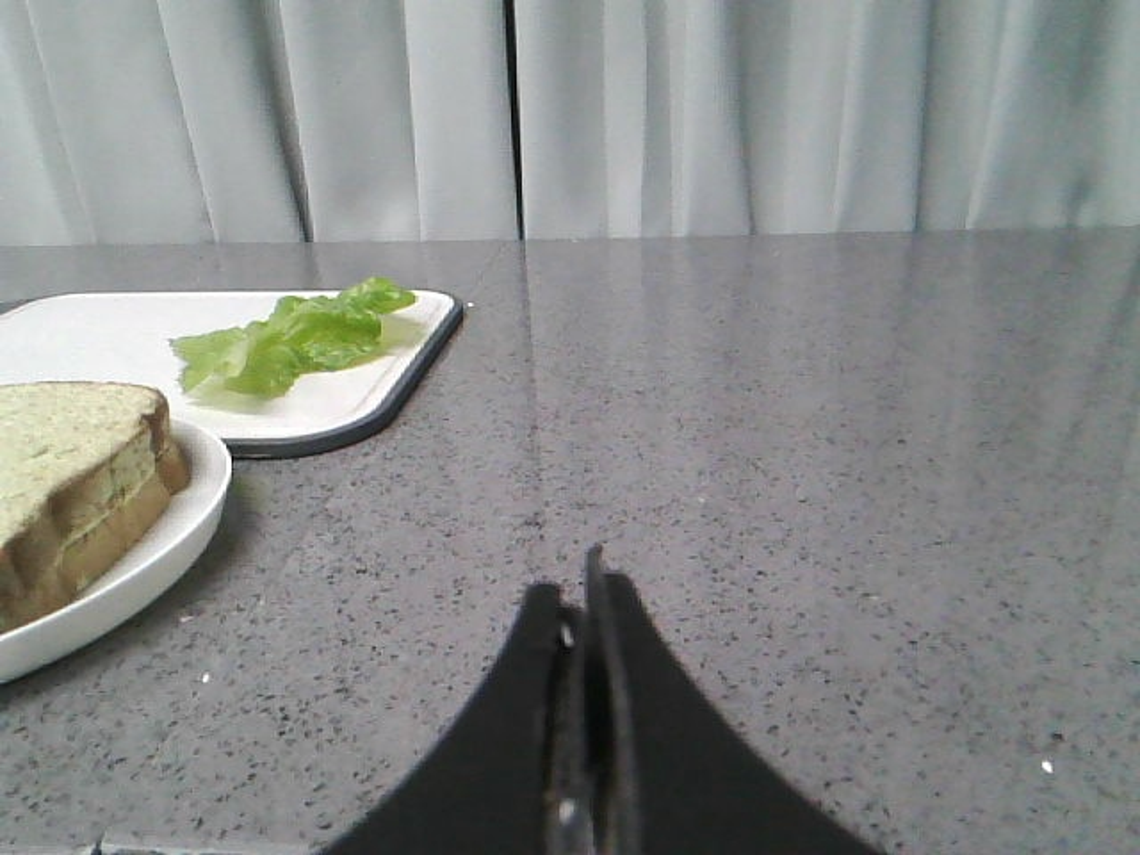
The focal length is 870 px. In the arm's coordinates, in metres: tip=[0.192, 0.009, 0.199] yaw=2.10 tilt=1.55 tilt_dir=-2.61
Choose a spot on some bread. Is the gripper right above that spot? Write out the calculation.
Bread: at (93, 467)
Where the gripper would land: below the picture
Offset right in the picture: about -0.165 m
Offset up in the picture: about 0.171 m
Picture right, in the arm's axes = (cos(yaw), sin(yaw)) = (cos(2.10), sin(2.10)) = (-0.505, 0.863)
Picture up, in the arm's axes = (-sin(yaw), cos(yaw)) = (-0.863, -0.505)
Move = offset right * picture right + offset up * picture up = -0.165 * (-0.505, 0.863) + 0.171 * (-0.863, -0.505) = (-0.064, -0.229) m
Target = tip + move = (0.192, 0.009) + (-0.064, -0.229) = (0.128, -0.220) m
Length of the move = sqrt((-0.064)^2 + (-0.229)^2) = 0.238 m
Lined up (within 0.02 m)? 0.238 >= 0.02, so no
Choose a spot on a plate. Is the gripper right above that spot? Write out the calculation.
Plate: at (168, 551)
Where the gripper would land: below the picture
Offset right in the picture: about -0.134 m
Offset up in the picture: about 0.145 m
Picture right, in the arm's axes = (cos(yaw), sin(yaw)) = (cos(2.10), sin(2.10)) = (-0.505, 0.863)
Picture up, in the arm's axes = (-sin(yaw), cos(yaw)) = (-0.863, -0.505)
Move = offset right * picture right + offset up * picture up = -0.134 * (-0.505, 0.863) + 0.145 * (-0.863, -0.505) = (-0.057, -0.189) m
Target = tip + move = (0.192, 0.009) + (-0.057, -0.189) = (0.135, -0.180) m
Length of the move = sqrt((-0.057)^2 + (-0.189)^2) = 0.197 m
Lined up (within 0.02 m)? 0.197 >= 0.02, so no
